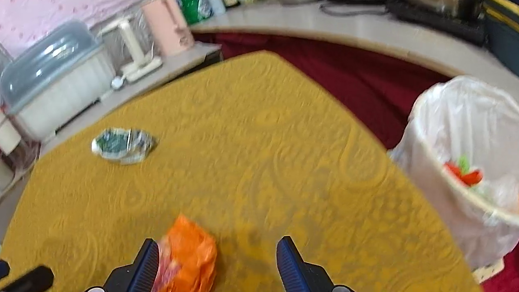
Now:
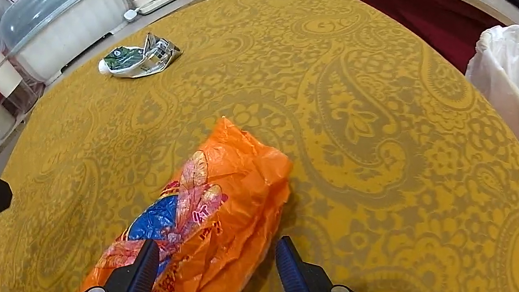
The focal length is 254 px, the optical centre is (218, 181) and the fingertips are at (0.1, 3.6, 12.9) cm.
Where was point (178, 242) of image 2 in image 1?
out of view
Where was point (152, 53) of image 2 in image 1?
[134, 144]
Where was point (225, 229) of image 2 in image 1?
[179, 287]
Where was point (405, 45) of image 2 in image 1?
[334, 131]
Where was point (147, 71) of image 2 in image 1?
[131, 159]
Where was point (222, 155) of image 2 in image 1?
[180, 240]
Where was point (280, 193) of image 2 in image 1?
[208, 268]
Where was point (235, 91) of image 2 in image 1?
[194, 187]
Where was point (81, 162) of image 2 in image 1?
[82, 232]
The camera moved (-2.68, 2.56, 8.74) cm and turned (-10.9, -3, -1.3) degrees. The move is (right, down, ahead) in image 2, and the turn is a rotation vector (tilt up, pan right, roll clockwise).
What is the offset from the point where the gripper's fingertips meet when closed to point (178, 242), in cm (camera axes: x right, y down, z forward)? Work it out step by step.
In image 1: out of view, so can't triangulate
Depth ≈ 14.2 cm
Right of the camera = (x - centre x) · depth / focal length = (178 - 218) · 14.2 / 254 = -2.2 cm
Down from the camera = (y - centre y) · depth / focal length = (242 - 181) · 14.2 / 254 = 3.4 cm
From the fingertips = (right, down, depth) - fingertips = (-2.2, 3.4, 14.2) - (0.1, 3.6, 12.9) = (-2.3, -0.2, 1.3) cm
If I closed now, would that point be between the fingertips? maybe
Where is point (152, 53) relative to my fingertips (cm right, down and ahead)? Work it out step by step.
In image 1: (134, 144)
Lens distortion: too large to triangulate
Depth ≈ 25.9 cm
Right of the camera ≈ -7.6 cm
Down from the camera ≈ -14.6 cm
From the fingertips = (right, down, depth) - fingertips = (-7.6, -14.6, 25.9) - (0.1, 3.6, 12.9) = (-7.7, -18.2, 13.0) cm
If I closed now, would that point be between the fingertips? no
